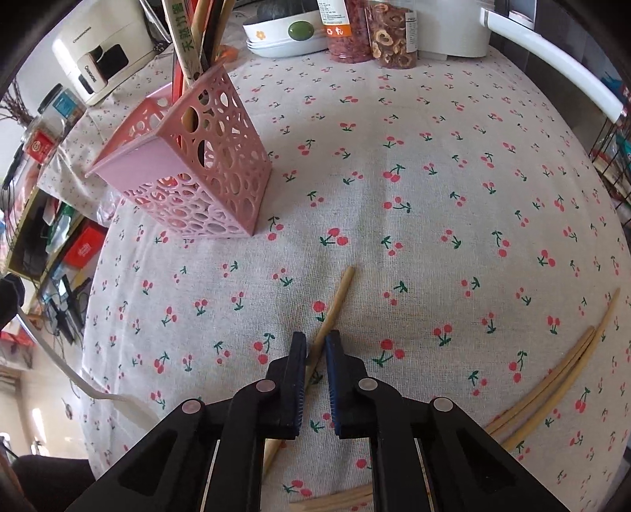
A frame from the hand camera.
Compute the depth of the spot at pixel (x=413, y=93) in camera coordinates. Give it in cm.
17.8 cm.

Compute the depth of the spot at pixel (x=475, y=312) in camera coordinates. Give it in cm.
11.5 cm.

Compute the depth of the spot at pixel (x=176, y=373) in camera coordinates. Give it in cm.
13.8 cm.

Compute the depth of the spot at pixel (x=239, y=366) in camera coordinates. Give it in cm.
13.2 cm.

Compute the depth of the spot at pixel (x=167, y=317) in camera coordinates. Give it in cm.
15.4 cm.

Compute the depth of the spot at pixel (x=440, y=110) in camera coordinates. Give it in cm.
16.5 cm.

